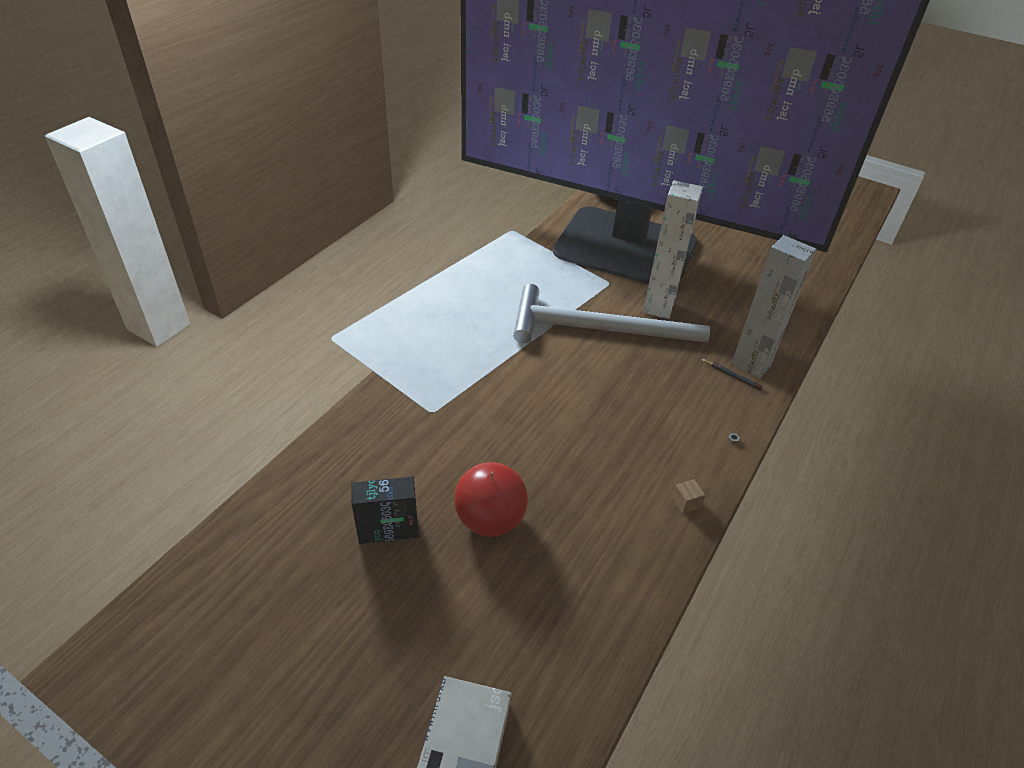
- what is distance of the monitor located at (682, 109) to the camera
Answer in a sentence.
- The depth at the monitor located at (682, 109) is 42.9in.
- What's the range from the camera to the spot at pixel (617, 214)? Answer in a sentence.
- Relative to the camera, the spot at pixel (617, 214) sits at a depth of 49.5in.
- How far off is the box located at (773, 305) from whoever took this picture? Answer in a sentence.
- The camera is separated from the box located at (773, 305) by 39.0in.
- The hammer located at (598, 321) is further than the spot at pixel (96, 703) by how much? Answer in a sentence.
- In this image, the hammer located at (598, 321) is behind the spot at pixel (96, 703) by roughly 15.7in.
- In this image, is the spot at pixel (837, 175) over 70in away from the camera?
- No.
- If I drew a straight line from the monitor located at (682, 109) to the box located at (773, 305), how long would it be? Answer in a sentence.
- The direct distance between the monitor located at (682, 109) and the box located at (773, 305) works out to 12.9in.
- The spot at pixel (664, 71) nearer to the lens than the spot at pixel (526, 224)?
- Yes.
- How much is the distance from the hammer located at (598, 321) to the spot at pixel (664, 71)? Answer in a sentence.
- Between the hammer located at (598, 321) and the spot at pixel (664, 71), the distance is 14.4in.
